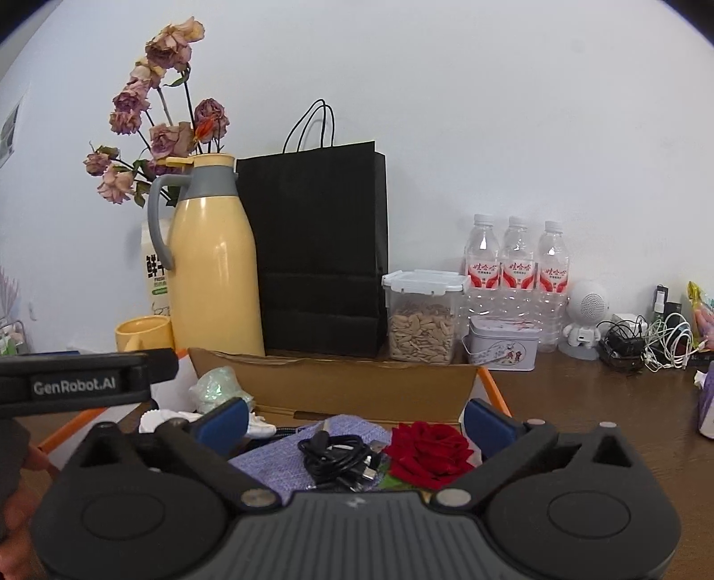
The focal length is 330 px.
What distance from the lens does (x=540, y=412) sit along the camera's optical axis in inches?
13.53

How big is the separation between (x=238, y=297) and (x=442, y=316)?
0.28 meters

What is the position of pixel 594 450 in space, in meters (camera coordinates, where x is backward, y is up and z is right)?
(-0.066, -0.033, 0.062)

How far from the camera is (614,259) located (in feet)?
1.59

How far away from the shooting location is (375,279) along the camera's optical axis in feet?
1.60

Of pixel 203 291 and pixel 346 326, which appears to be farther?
pixel 346 326

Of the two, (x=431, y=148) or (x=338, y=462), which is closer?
(x=338, y=462)

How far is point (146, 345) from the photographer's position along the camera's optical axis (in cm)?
39.8

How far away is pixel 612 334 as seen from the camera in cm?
47.4

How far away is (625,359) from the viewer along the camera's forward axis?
435 mm

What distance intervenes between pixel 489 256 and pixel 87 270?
113.1 centimetres

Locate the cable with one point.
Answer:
[342,460]

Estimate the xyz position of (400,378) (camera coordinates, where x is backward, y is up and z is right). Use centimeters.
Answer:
(-32.3, -5.5, 4.2)

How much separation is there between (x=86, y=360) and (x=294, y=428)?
0.768 ft

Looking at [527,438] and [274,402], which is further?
[274,402]

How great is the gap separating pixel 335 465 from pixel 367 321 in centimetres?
33.9

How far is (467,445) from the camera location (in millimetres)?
178

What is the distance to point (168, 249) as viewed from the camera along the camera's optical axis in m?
0.37
